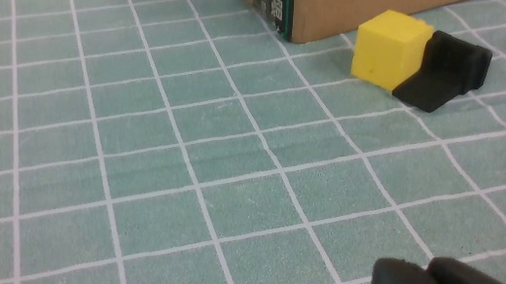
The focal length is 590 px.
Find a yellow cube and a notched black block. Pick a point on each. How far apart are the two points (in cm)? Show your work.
Yellow cube: at (392, 40), depth ≈ 38.2 cm
Notched black block: at (454, 64), depth ≈ 38.2 cm
Offset in the image plane ≈ 4.3 cm
Depth offset = 38.2 - 38.2 = 0.0 cm
Total distance = √(offset in the image plane² + depth offset²) = √(4.3² + 0.0²) = 4.3 cm
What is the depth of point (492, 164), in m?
0.332
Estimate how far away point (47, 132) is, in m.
0.386
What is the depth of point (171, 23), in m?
0.498
